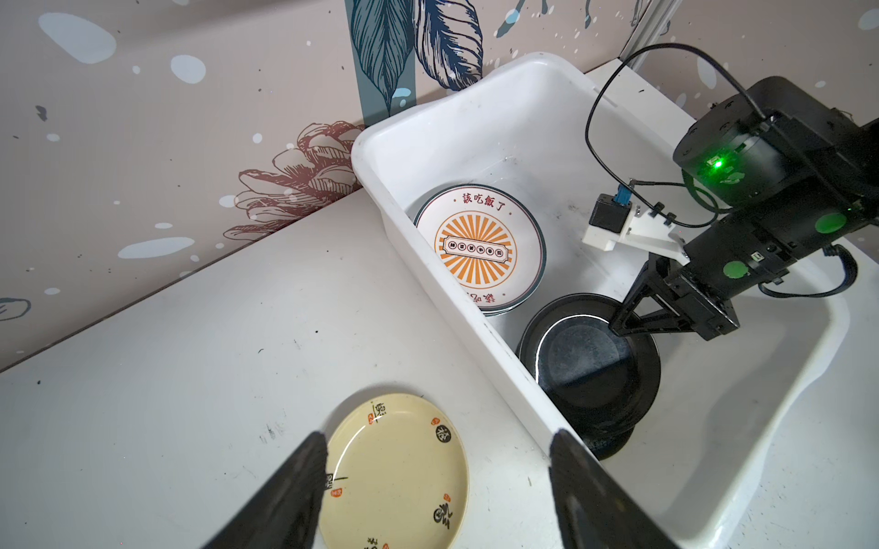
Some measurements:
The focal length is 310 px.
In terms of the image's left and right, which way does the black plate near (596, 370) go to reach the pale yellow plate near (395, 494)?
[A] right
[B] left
B
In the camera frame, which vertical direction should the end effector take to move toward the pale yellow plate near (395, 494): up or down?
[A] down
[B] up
A
